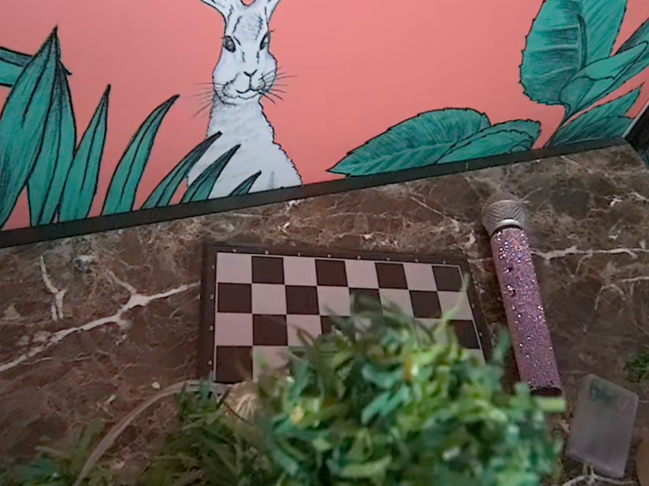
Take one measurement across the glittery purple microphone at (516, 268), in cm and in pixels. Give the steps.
Physical span ≈ 22.2 cm
Opposite edges: (501, 200), (546, 394)
Span in the image = √((546 − 501)² + (394 − 200)²) = 199 px
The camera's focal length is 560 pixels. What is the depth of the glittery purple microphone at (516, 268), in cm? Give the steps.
Depth = focal length × physical span ÷ span in the image = 560 × 22.2 ÷ 199 = 62.5 cm
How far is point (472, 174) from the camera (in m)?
0.747
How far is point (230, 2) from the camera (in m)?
0.490
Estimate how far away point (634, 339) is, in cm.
64.1
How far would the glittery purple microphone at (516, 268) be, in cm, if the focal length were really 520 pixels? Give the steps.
Depth = focal length × physical span ÷ span in the image = 520 × 22.2 ÷ 199 = 58.0 cm
